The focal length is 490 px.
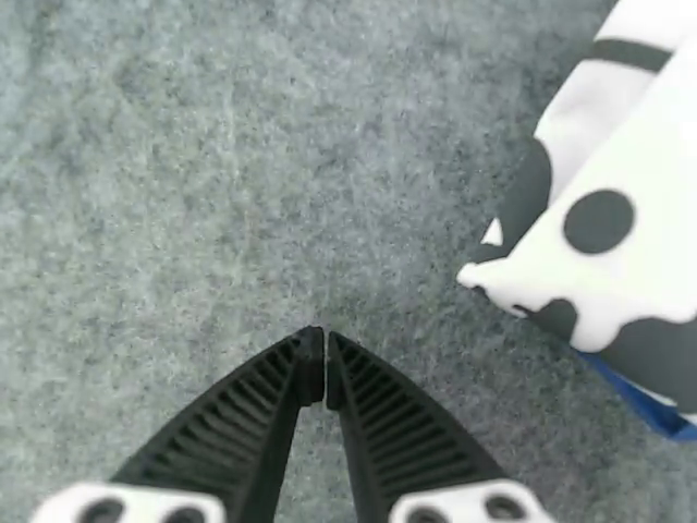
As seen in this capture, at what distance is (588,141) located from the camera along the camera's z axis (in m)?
0.093

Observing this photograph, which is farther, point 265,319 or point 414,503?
point 265,319

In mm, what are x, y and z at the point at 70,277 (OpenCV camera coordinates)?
(-80, 4, 137)

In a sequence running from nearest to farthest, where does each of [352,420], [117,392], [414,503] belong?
[414,503] < [352,420] < [117,392]

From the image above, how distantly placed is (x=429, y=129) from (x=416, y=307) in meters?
0.052

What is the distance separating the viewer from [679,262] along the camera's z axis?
77mm

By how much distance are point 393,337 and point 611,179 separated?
2.89 inches

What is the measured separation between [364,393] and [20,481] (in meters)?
0.102

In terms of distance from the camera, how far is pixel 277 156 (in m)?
0.141

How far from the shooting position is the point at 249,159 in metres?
0.141

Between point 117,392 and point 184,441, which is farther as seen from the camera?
point 117,392

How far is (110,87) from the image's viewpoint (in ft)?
0.466

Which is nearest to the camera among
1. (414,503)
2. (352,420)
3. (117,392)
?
(414,503)

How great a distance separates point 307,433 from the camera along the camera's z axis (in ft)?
0.442

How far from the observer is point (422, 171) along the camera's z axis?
14.2 cm

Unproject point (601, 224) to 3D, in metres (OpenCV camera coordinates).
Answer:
(0.039, -0.006, 0.080)

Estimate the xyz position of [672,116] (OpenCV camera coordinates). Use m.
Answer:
(0.050, -0.023, 0.079)

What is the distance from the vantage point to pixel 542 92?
0.144 meters

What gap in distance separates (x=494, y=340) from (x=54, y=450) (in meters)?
0.124

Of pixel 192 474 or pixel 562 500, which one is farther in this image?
pixel 562 500

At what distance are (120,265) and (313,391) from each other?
66mm

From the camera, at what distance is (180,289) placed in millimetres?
137

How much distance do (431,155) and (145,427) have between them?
110 mm
